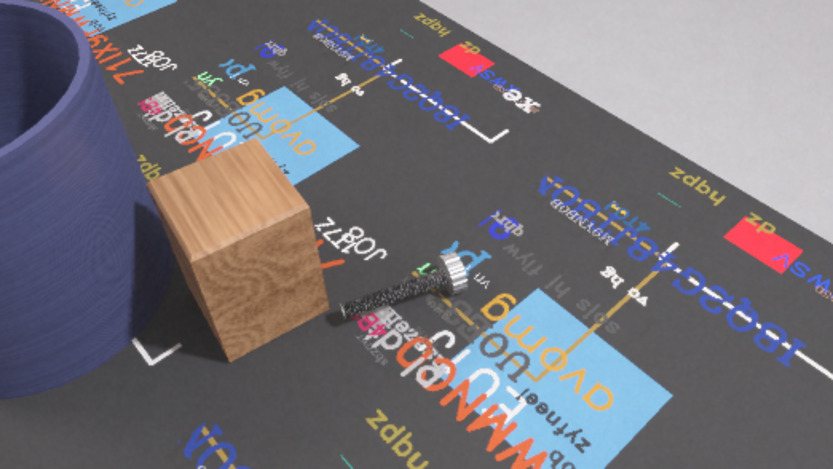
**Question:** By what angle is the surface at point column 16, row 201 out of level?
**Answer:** ~90 deg

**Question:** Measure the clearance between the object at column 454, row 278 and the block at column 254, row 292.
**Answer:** ~0.5 centimeters

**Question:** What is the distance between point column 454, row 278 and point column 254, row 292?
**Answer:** ~6.8 centimeters

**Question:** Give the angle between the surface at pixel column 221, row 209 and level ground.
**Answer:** ~0 deg

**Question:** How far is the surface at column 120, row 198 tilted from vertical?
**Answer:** ~0 deg

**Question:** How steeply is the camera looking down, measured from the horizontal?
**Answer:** ~49 deg

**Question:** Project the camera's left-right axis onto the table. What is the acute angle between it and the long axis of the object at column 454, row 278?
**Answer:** ~22 deg

